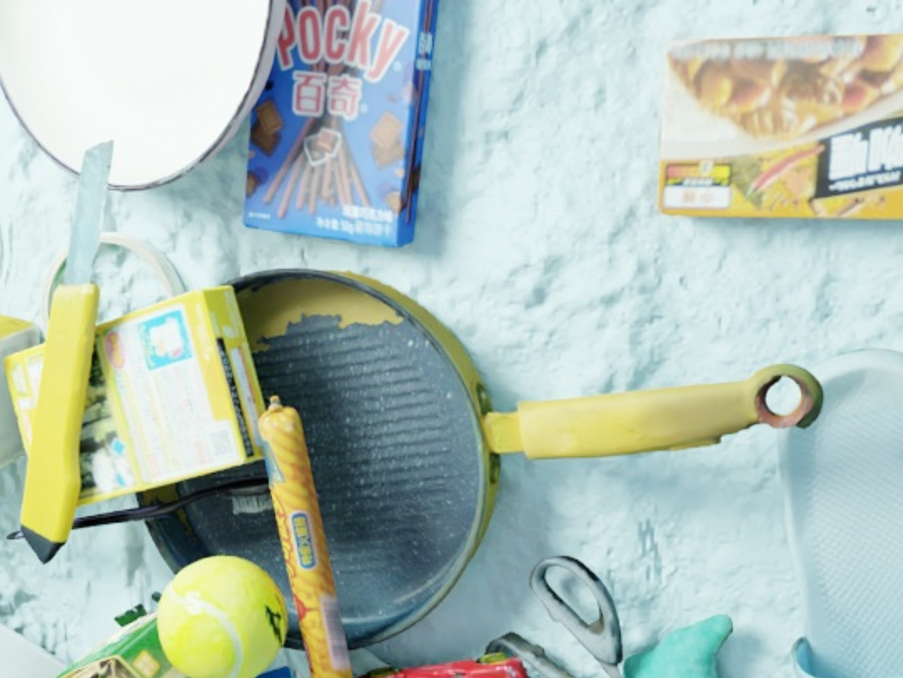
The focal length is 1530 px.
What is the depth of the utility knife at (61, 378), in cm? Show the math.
Opposite edges: (85, 151), (45, 561)
Actual span across the view ≈ 20.4 cm
Span in the image = sqrt((85 - 45)^2 + (561 - 151)^2) = 412 px
Distance from the camera = focal length * actual span / span in the image = 1530 * 20.4 / 412 = 75.8 cm
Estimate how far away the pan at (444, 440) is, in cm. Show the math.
Opposite edges: (231, 285), (822, 411)
Actual span across the view ≈ 29.0 cm
Span in the image = sqrt((822 - 231)^2 + (411 - 285)^2) = 604 px
Distance from the camera = focal length * actual span / span in the image = 1530 * 29.0 / 604 = 73.5 cm
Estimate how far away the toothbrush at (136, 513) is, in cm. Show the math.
Opposite edges: (9, 540), (266, 481)
Actual span across the view ≈ 13.9 cm
Span in the image = sqrt((266 - 9)^2 + (540 - 481)^2) = 264 px
Distance from the camera = focal length * actual span / span in the image = 1530 * 13.9 / 264 = 80.6 cm
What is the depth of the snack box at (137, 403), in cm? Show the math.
Opposite edges: (19, 429), (255, 368)
Actual span across the view ≈ 12.4 cm
Span in the image = sqrt((255 - 19)^2 + (429 - 368)^2) = 244 px
Distance from the camera = focal length * actual span / span in the image = 1530 * 12.4 / 244 = 77.8 cm
